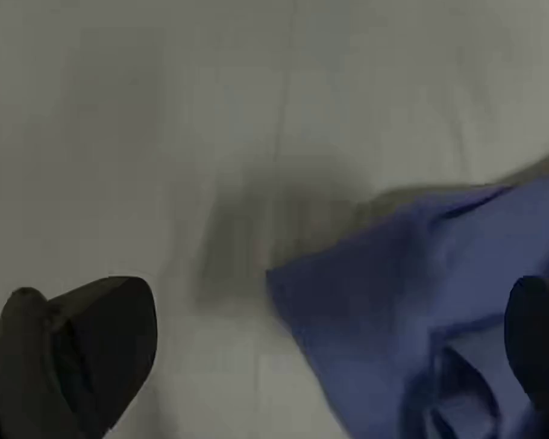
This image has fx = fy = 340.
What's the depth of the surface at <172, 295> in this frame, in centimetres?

Estimated at 12.7 centimetres.

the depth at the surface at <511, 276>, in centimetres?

Approximately 12.5 centimetres.

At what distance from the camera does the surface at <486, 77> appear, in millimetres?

Maybe 142 millimetres.

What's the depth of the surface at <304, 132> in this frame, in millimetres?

Approximately 138 millimetres.

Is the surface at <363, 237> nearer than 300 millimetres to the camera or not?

Yes.

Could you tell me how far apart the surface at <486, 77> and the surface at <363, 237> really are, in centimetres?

Close to 11.0 centimetres.

